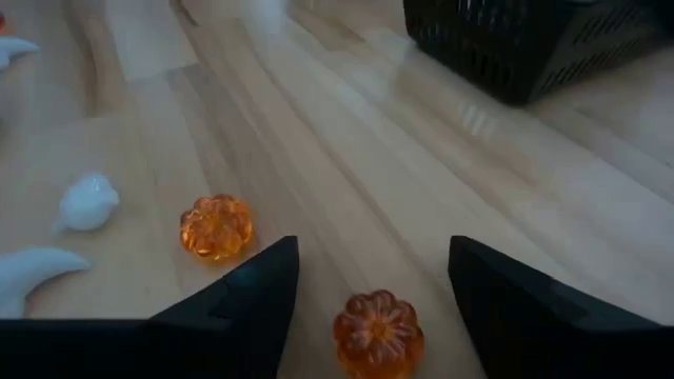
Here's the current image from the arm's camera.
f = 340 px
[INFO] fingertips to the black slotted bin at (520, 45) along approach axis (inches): 2.2
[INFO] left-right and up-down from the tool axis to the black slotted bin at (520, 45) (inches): 2.5 to the right; 2.5 up
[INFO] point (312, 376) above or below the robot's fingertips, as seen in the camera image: below
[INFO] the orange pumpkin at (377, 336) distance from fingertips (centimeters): 2.9
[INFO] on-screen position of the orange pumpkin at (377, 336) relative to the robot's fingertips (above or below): below
